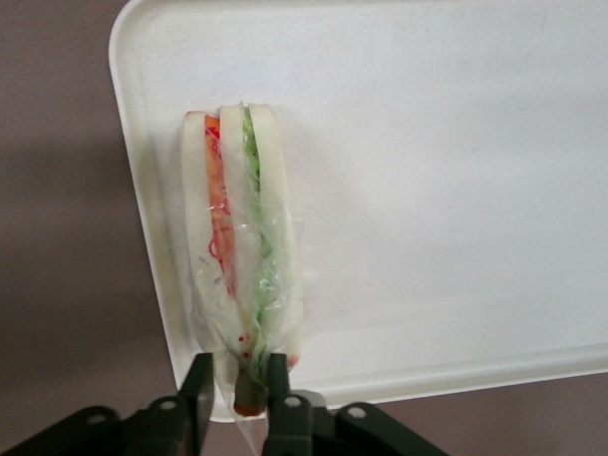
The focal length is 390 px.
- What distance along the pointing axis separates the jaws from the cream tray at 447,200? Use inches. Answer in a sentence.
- Ignoring sideways offset, the cream tray at 447,200 is ahead of the fingertips along the tool axis by 3.8 inches.
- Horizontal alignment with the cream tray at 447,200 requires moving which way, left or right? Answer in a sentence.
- With the gripper as reference, the cream tray at 447,200 sits to the right.
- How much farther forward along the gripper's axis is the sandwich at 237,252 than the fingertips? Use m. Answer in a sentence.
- For the fingertips to be even with the sandwich at 237,252, the arm must advance 0.006 meters.
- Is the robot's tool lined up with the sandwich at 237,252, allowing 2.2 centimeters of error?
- no
